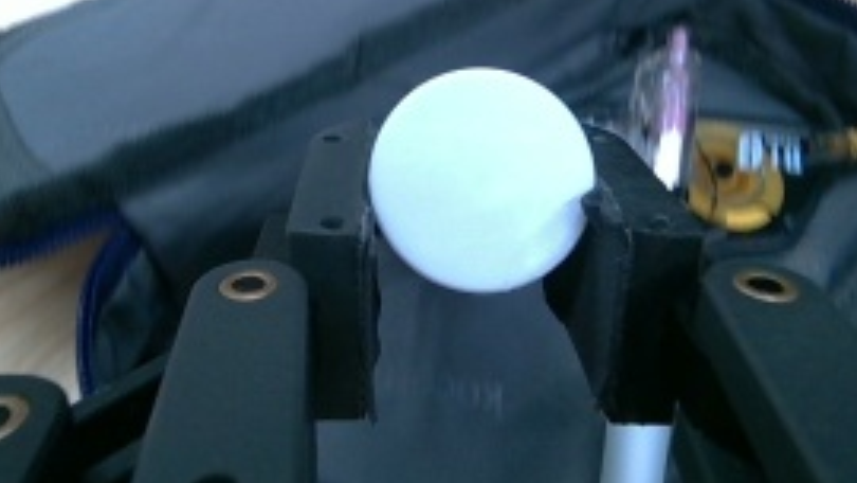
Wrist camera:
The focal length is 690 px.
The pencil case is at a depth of 14.5 centimetres.
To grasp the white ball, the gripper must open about 2.9 centimetres.
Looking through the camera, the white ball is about 9.1 centimetres away.
